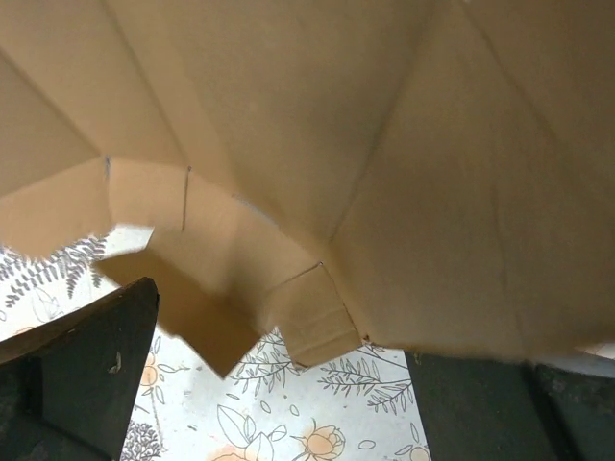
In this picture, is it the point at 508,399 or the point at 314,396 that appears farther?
the point at 314,396

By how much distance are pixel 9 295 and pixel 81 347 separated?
21.7cm

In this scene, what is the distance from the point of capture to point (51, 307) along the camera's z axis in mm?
246

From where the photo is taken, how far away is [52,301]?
0.247m

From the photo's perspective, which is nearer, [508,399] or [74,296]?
[508,399]

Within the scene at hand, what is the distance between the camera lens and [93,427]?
0.095 metres

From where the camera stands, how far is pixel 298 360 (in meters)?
0.222

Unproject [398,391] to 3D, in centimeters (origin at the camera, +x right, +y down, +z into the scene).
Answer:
(4.6, 8.2, 21.4)

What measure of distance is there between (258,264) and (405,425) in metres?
0.111

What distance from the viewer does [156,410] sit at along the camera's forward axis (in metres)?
0.225

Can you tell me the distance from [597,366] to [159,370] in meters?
0.213

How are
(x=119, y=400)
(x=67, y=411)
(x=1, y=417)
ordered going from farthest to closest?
(x=119, y=400) → (x=67, y=411) → (x=1, y=417)

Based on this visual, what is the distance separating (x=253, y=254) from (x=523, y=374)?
0.556 ft

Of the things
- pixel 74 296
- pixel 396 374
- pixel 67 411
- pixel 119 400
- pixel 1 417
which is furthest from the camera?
pixel 74 296

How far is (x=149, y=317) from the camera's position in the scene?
0.135 m

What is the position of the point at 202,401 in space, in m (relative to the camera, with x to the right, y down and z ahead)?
(-0.058, 0.095, 0.224)

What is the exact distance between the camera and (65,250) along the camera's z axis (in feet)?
0.832

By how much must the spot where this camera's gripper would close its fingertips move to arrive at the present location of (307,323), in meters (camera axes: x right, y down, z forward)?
(0.012, 0.030, 0.074)

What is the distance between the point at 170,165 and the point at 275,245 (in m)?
0.073

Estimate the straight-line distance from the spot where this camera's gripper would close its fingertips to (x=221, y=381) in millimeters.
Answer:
105

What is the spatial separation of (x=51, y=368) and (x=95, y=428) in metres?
0.028

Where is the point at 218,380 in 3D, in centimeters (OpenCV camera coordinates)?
(-4.9, 8.3, 22.5)

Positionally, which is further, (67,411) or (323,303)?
(323,303)

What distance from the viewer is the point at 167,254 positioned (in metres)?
0.239

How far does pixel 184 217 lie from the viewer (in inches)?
9.30

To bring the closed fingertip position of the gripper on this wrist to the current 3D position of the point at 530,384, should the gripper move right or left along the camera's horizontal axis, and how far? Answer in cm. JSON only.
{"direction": "right", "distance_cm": 4.9}

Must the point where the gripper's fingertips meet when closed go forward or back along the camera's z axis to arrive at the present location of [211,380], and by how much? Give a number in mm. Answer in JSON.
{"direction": "forward", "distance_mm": 77}
